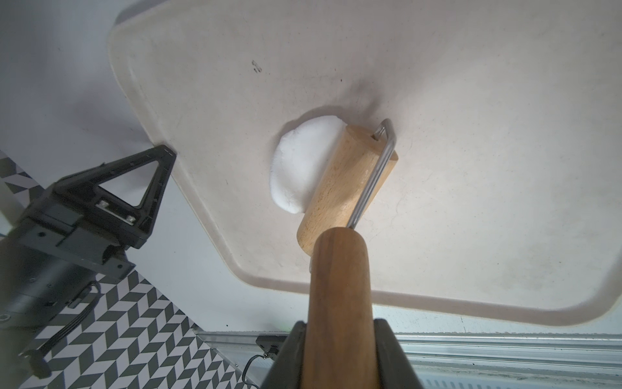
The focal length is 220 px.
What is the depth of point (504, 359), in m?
0.255
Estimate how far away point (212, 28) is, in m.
0.147
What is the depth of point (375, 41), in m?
0.129
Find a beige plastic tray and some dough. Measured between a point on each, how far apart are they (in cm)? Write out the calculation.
Beige plastic tray: at (489, 227), depth ≈ 17.2 cm
Dough: at (305, 147), depth ≈ 16.8 cm
Offset in the image plane ≈ 15.5 cm
Depth offset = 17.2 − 16.8 = 0.4 cm
Distance = √(offset in the image plane² + depth offset²) = √(15.5² + 0.4²) = 15.5 cm
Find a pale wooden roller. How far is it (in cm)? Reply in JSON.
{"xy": [353, 161], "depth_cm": 13.3}
